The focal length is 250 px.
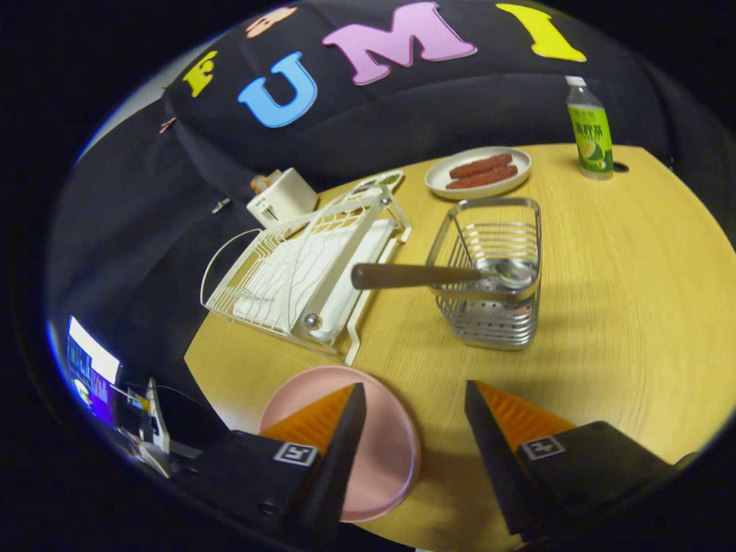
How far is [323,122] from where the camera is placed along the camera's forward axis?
61.7 cm

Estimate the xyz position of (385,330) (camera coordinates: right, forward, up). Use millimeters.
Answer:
(19, 288, -73)

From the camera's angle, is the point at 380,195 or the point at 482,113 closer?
the point at 380,195

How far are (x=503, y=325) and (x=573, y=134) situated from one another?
0.640 m

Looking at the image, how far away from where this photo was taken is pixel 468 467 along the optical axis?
127mm

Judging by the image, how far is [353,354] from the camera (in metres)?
0.277

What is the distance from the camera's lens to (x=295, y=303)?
41.4 cm

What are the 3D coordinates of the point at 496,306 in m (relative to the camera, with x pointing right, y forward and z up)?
(0.116, 0.205, -0.031)

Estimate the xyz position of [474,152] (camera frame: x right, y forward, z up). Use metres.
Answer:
(0.213, 0.441, 0.308)

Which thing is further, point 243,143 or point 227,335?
point 243,143

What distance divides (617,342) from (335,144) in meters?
0.835

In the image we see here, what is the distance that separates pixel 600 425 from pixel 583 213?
0.319 meters

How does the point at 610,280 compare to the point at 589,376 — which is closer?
the point at 589,376

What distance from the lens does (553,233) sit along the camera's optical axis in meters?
0.242

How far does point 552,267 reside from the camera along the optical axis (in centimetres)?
21.5

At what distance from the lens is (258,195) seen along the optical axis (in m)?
0.588

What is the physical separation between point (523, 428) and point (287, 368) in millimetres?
321

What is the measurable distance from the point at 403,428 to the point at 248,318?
41.1 centimetres

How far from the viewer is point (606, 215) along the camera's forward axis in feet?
0.676

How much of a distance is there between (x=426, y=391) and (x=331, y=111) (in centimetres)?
79.0

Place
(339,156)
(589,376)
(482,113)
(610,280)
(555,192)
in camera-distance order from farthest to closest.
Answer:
(339,156), (482,113), (555,192), (610,280), (589,376)

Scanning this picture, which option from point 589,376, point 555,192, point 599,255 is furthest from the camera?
point 555,192

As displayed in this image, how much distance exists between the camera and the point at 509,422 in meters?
0.078
